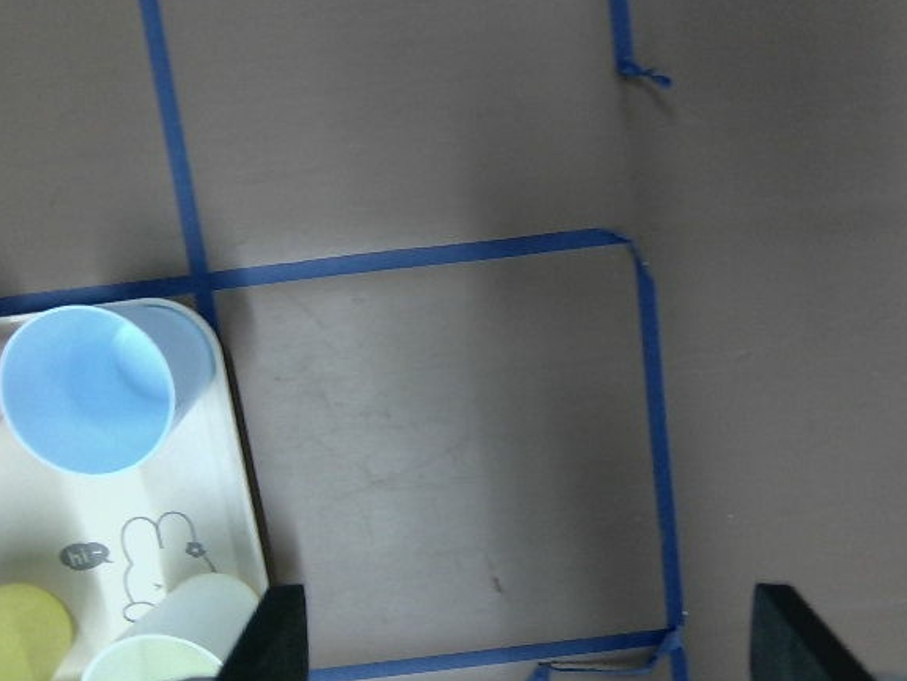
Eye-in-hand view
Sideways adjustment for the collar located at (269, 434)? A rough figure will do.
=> I can't spot any collar.
